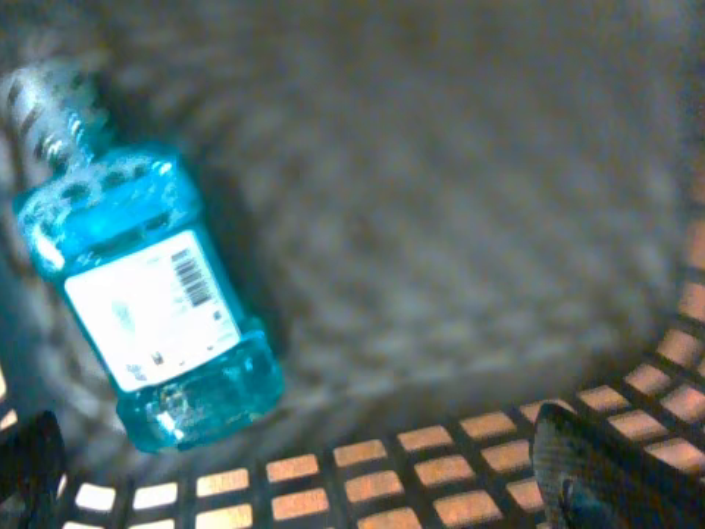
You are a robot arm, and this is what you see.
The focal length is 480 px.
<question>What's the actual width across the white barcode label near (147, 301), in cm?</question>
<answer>About 5.8 cm.</answer>
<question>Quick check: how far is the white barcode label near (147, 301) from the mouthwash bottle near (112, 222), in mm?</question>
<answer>About 36 mm.</answer>
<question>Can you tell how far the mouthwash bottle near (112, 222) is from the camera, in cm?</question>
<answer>About 20.0 cm.</answer>
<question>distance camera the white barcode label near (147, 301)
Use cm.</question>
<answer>About 20.4 cm.</answer>
